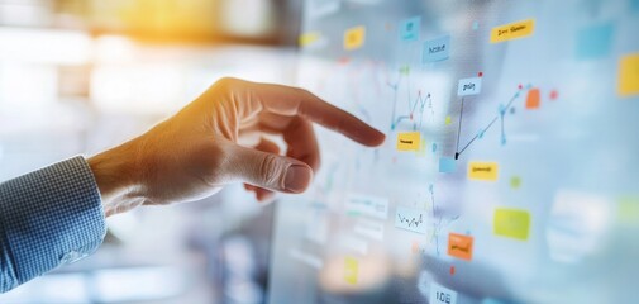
Given 40 centimeters, is the blue sticky note near column 595, row 41 nearer the camera than that? Return a boolean.

false

whether the surface at column 515, row 105 is farther from the viewer than the surface at column 3, row 124
Return a boolean.

false

Depth to the surface at column 296, row 204, please. Roughly is fine.

about 128 centimeters

Can you estimate how far the yellow sticky note near column 513, row 31 is from the blue sticky note near column 595, row 41? Roughly is fine.

about 9 centimeters

